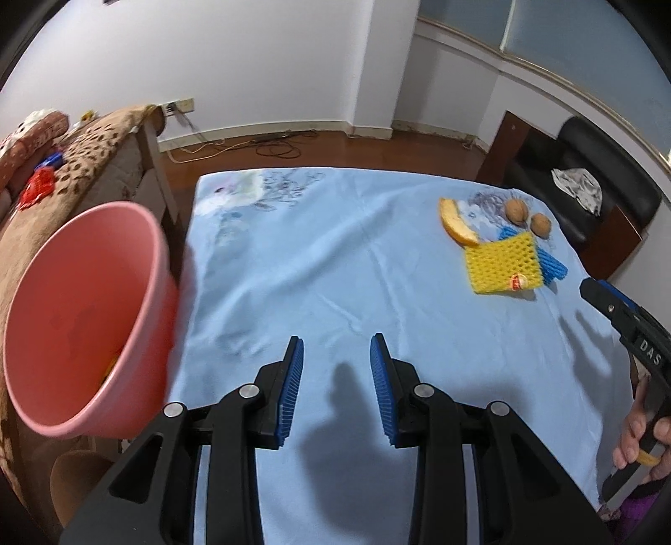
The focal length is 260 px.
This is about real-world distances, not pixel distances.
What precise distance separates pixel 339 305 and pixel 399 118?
78.69 inches

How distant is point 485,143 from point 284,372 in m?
2.565

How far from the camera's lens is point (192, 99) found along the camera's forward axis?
109.1 centimetres

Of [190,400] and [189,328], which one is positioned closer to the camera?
[190,400]

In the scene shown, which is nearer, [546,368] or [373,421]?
[373,421]

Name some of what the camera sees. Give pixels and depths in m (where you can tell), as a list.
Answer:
- blue foam net [550, 264]
- orange peel [455, 222]: 0.251 m
- pink bin [80, 310]
- brown patterned sofa [71, 164]
- wooden floor [277, 145]: 1.348 m
- yellow foam net [501, 264]

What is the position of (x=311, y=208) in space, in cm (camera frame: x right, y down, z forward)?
(-2.4, -6.7, 25.0)

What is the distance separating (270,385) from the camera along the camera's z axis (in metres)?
0.084

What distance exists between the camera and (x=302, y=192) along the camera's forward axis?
0.261 meters

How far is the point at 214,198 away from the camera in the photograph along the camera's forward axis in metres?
0.240

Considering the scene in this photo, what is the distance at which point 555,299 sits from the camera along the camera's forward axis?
0.734 ft

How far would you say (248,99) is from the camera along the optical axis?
1.223 meters

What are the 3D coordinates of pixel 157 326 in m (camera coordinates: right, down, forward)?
(-0.113, 0.032, 0.133)

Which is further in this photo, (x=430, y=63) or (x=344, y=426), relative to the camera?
(x=430, y=63)

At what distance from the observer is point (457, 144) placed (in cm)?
184.9

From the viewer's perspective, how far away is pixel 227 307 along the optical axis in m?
0.171

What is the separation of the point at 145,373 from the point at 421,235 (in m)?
0.265

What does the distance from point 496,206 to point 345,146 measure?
4.401 feet
